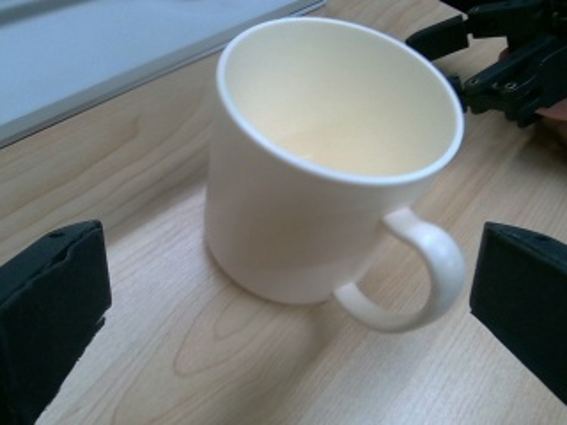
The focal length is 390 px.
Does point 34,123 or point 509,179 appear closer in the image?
point 34,123

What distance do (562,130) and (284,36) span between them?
227 mm

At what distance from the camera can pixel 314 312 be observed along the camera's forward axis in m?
0.179

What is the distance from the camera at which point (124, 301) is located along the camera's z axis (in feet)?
0.534

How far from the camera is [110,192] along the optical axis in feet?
0.632

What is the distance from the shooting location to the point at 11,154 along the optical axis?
193 mm

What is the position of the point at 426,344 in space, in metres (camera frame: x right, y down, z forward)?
(0.065, 0.060, 0.181)

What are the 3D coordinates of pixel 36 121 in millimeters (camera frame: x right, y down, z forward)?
(-135, -50, 198)

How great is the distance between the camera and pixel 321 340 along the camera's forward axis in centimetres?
17.2

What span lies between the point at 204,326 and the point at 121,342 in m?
0.035

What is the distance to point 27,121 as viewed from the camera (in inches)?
7.62

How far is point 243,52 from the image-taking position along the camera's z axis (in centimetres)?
14.0

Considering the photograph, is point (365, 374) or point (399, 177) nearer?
point (399, 177)

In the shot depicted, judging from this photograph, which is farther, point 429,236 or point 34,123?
point 34,123

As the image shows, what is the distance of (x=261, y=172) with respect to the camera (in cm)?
11.8

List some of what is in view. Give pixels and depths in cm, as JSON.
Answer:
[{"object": "mug", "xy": [318, 177], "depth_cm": 11.0}]

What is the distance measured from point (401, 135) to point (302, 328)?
9.4 centimetres
